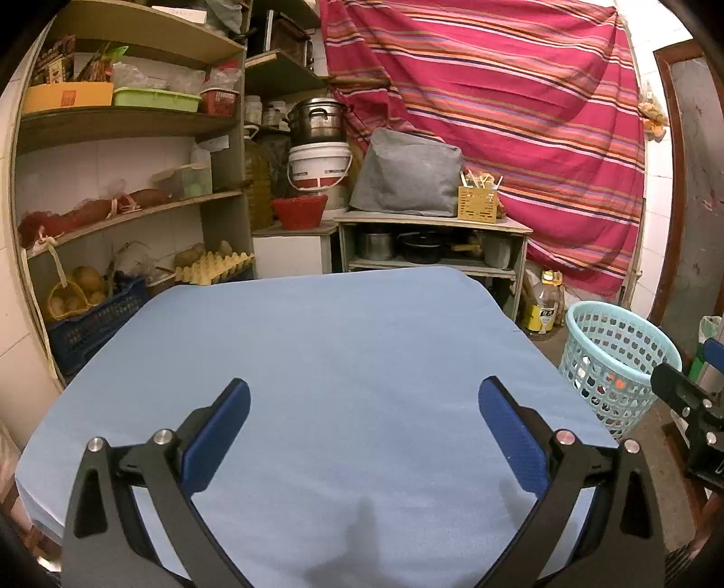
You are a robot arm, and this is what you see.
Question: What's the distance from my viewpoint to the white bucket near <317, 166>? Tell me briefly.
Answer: The white bucket near <317, 166> sits about 113.9 cm away.

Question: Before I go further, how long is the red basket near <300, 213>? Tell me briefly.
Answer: close to 18.5 cm

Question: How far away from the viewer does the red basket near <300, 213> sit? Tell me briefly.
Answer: 102.0 cm.

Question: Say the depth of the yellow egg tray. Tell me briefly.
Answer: 90.2 cm.

